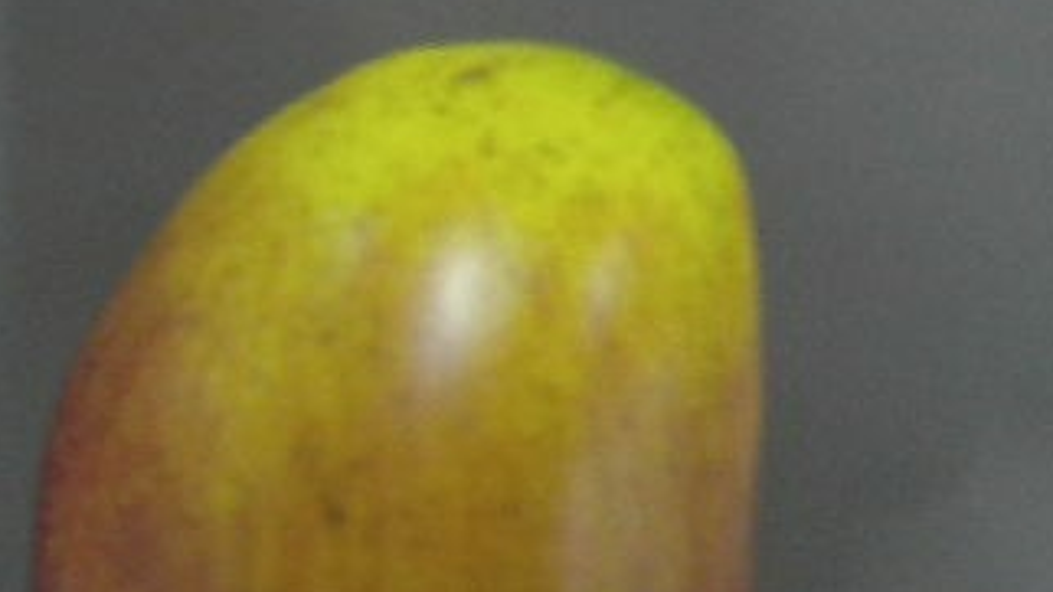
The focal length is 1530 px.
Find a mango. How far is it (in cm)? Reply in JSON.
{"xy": [420, 574], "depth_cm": 11.8}
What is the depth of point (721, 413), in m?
0.128
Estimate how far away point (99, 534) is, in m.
0.129
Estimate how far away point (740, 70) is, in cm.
16.3
